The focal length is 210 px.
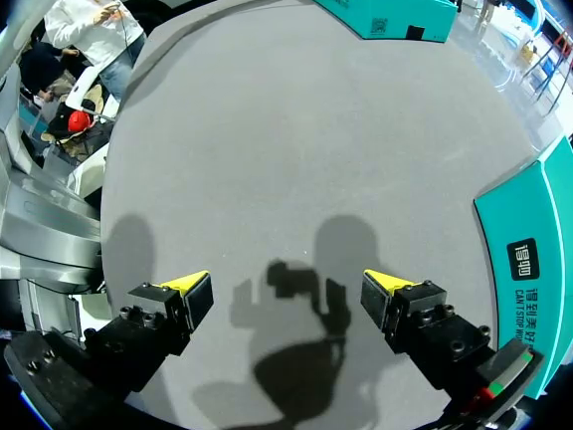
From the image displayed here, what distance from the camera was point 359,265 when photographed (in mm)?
227

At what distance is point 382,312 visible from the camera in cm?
8.5

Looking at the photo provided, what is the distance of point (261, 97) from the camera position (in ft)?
0.988

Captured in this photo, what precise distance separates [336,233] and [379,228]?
5.3cm

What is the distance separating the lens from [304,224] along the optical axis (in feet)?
0.807

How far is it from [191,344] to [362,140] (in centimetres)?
36.3

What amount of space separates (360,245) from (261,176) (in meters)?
0.150

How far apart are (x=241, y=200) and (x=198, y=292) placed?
0.182m

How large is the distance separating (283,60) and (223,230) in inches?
12.85

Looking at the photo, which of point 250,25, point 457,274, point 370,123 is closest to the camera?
point 457,274

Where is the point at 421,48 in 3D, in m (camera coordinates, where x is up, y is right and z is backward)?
(0.391, 0.327, -0.304)

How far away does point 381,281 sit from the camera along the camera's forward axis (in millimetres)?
96

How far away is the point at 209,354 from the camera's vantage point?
0.217 meters

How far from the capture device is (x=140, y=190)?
286mm

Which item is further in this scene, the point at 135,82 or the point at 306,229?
the point at 135,82

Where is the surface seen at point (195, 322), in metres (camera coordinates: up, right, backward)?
(-0.051, -0.042, -0.083)

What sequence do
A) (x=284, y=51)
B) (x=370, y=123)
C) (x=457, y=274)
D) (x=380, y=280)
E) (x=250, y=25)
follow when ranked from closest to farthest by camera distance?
(x=380, y=280) → (x=457, y=274) → (x=370, y=123) → (x=284, y=51) → (x=250, y=25)

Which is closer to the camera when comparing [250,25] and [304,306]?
[304,306]

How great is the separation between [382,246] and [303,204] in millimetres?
108

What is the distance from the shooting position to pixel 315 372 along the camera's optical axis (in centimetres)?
20.0

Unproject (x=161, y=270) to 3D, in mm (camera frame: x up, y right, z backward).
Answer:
(-80, -174, -251)

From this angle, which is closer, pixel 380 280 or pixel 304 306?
pixel 380 280

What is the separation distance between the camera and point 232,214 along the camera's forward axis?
258mm
